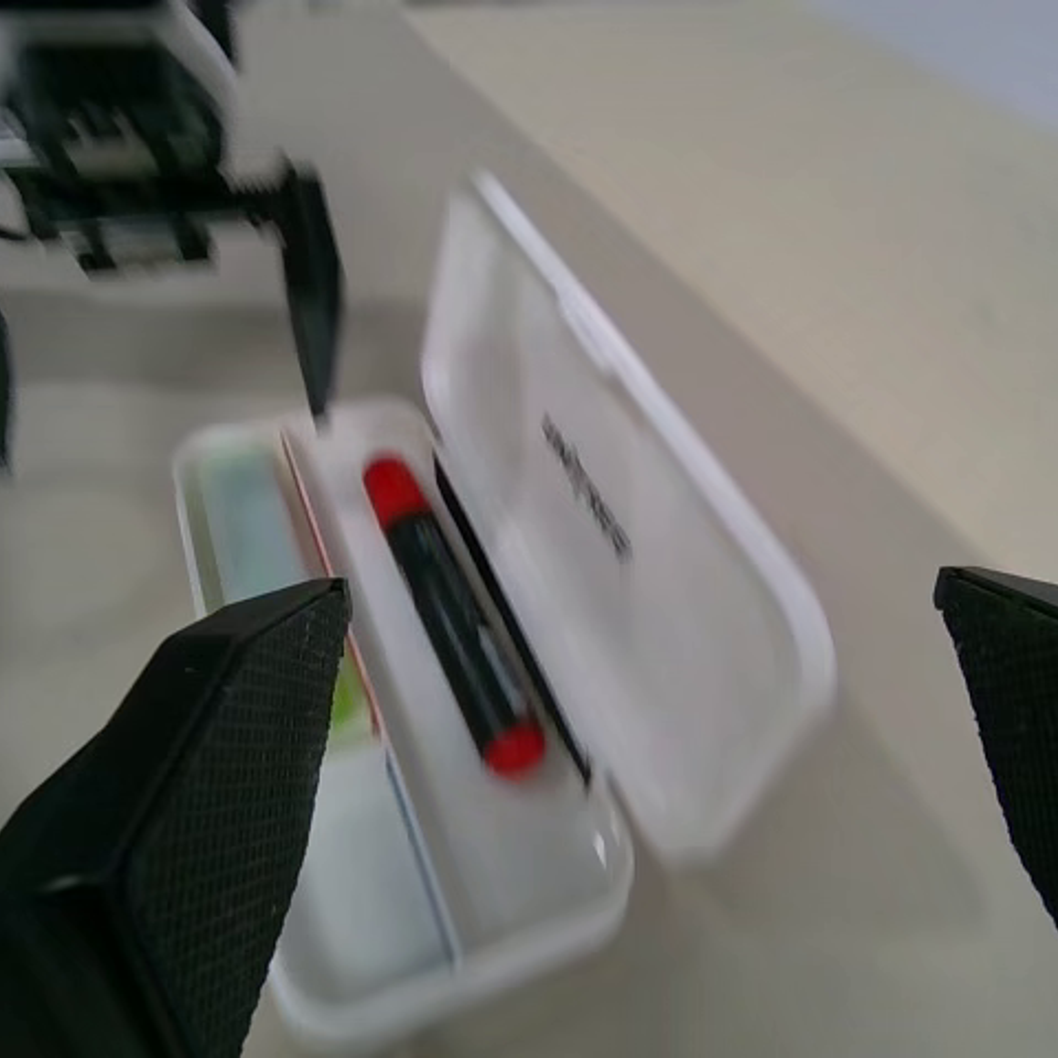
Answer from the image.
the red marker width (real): 17 mm
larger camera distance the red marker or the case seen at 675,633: the red marker
